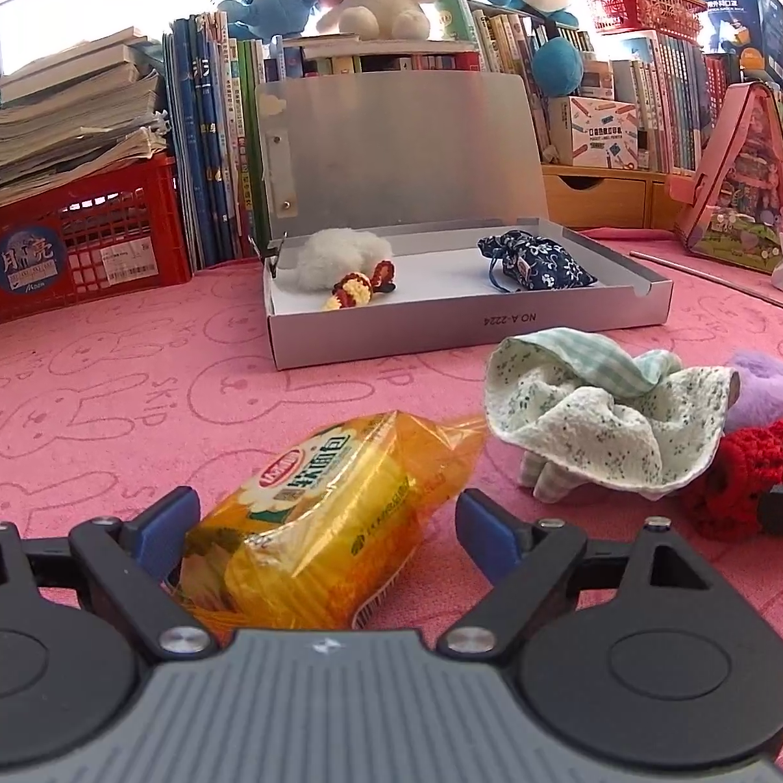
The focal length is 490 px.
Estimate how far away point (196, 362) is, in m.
0.317
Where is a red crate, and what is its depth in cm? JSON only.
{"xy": [28, 257], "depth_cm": 46.3}
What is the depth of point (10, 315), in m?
0.484
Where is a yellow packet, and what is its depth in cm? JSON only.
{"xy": [306, 547], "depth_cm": 11.2}
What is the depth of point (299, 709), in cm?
4.7
